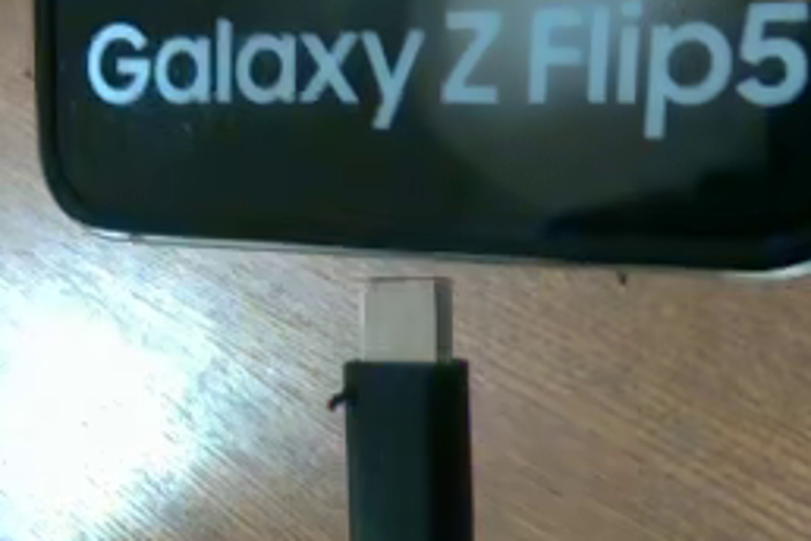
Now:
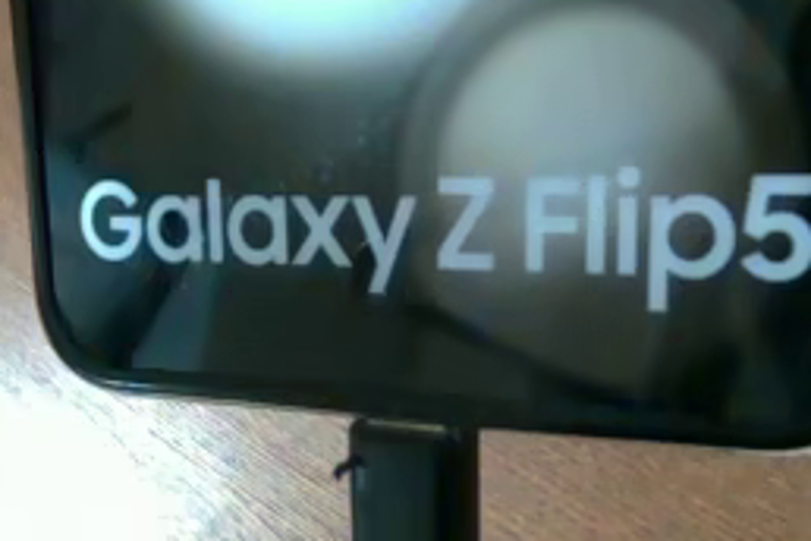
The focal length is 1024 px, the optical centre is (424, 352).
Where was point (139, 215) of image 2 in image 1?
moved
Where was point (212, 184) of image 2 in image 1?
moved
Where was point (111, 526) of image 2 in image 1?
[105, 390]
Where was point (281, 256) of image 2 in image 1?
moved
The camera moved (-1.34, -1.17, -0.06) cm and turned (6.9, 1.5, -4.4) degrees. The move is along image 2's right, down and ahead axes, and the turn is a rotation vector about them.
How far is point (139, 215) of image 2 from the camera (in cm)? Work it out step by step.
Same point in image 1: it moved, so can't triangulate
Estimated depth ≈ 7.9 cm
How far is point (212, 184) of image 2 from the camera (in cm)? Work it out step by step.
Same point in image 1: it moved, so can't triangulate
Estimated depth ≈ 7.7 cm
